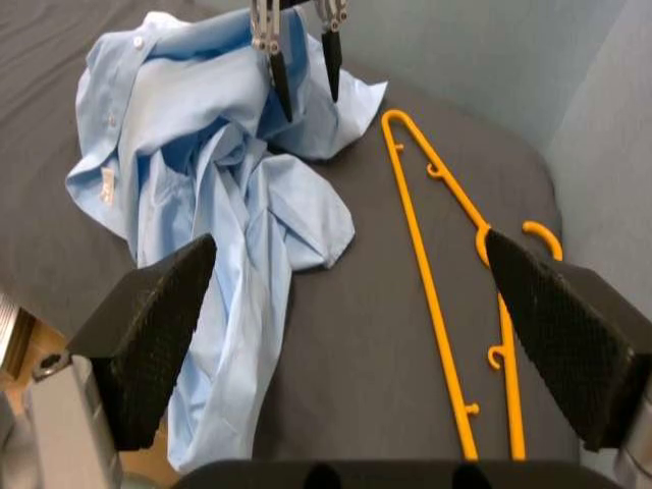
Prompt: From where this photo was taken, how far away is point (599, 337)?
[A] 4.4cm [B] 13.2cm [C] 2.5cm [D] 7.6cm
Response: [D]

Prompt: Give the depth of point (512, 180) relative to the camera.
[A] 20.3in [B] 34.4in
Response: [A]

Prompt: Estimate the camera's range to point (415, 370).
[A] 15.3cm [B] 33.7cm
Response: [B]

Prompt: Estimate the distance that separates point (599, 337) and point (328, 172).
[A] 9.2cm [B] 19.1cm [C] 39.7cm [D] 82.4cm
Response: [C]

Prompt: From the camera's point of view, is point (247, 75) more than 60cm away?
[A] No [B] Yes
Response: [A]

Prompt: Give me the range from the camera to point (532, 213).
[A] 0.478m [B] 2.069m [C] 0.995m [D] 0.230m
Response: [A]

